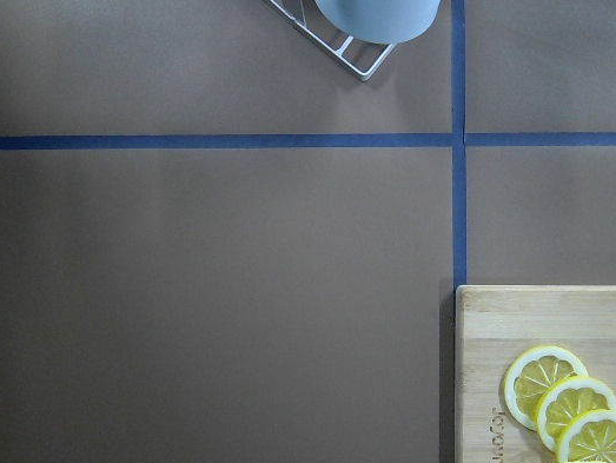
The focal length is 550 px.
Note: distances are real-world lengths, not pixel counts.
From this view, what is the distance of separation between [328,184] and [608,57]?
225 millimetres

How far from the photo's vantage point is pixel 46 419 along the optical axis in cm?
40.5

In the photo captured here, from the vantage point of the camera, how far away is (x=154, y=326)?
0.403 meters

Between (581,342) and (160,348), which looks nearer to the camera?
(581,342)

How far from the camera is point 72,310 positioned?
0.407 m

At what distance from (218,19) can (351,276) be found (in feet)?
0.698

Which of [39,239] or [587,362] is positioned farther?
[39,239]

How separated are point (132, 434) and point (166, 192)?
17.7cm

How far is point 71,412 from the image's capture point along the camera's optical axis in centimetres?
40.4

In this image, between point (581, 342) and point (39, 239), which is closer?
point (581, 342)

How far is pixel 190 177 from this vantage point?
40.6 cm

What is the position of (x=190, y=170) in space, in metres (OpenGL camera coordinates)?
(-0.086, 0.045, -0.406)

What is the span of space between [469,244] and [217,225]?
18.4cm

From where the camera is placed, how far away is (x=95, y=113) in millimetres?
412

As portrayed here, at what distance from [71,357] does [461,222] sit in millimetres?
300

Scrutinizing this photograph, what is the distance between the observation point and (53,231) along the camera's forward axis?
1.346 ft

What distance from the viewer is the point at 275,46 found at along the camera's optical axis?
0.406 meters

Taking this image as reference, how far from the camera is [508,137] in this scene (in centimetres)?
39.3

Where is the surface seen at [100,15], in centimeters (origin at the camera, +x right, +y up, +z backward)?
(-15.3, 15.9, -41.5)

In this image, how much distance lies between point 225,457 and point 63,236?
20.0 centimetres

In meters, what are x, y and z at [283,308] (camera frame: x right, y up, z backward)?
(-0.018, -0.056, -0.398)
